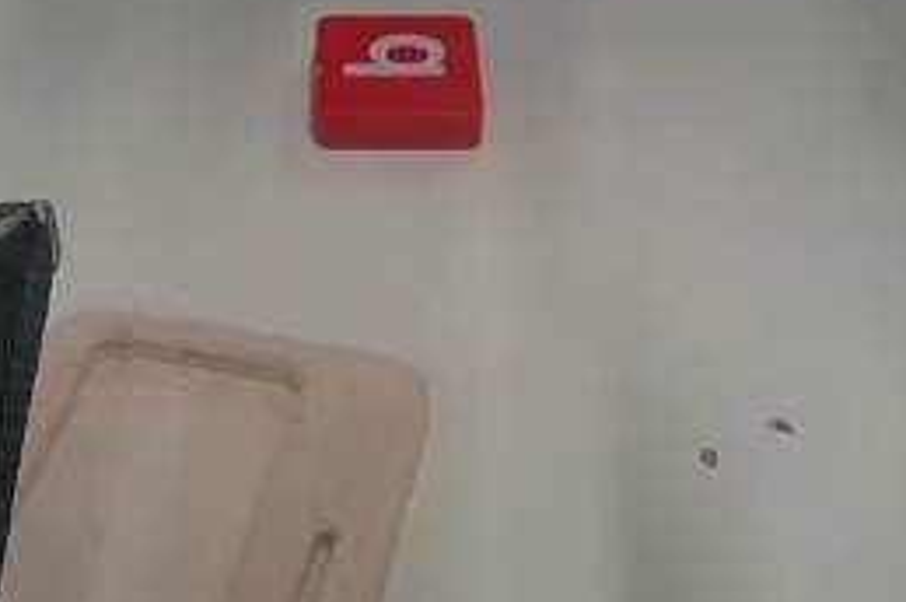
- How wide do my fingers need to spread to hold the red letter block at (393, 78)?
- 3.1 centimeters.
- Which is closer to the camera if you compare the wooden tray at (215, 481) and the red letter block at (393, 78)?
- The wooden tray.
